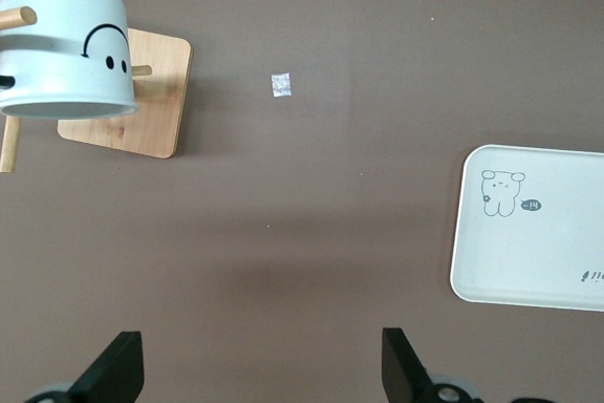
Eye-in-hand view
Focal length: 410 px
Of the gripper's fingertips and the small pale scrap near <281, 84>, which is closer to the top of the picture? The small pale scrap near <281, 84>.
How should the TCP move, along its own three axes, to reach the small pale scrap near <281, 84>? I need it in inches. Left by 0.1 inches, up by 6.4 inches, forward by 15.8 inches.
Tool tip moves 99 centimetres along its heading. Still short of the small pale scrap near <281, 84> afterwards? No.
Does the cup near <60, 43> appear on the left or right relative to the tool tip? Left!
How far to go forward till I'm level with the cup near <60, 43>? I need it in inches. About 4.5 inches.
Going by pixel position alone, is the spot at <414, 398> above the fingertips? No.
